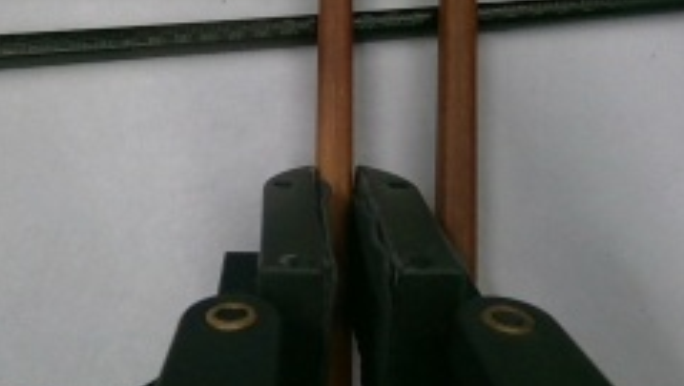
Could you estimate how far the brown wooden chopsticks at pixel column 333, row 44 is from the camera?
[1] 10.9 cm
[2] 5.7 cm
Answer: 1
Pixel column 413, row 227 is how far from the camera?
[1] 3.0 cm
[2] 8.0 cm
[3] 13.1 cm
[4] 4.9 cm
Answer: 2
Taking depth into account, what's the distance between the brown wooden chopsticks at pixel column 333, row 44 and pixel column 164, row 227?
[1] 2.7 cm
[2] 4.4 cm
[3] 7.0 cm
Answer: 2
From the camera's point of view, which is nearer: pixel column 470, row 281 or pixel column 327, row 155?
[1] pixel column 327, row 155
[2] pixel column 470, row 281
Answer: 2
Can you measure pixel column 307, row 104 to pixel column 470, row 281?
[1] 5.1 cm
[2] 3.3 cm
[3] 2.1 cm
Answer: 1
